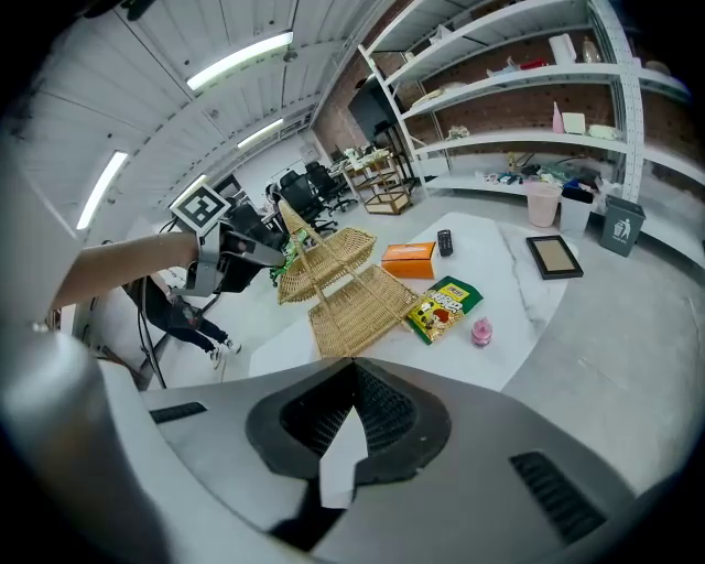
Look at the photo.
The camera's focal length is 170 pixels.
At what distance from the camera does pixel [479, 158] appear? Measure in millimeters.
1449 mm.

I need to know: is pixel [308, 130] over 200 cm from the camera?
Yes.

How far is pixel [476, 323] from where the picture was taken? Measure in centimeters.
24.8 cm.

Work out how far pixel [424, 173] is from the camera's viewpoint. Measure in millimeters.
2369 mm.

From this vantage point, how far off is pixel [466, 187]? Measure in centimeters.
136.1 cm.

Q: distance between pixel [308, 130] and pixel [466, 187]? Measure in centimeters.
517.8 cm.

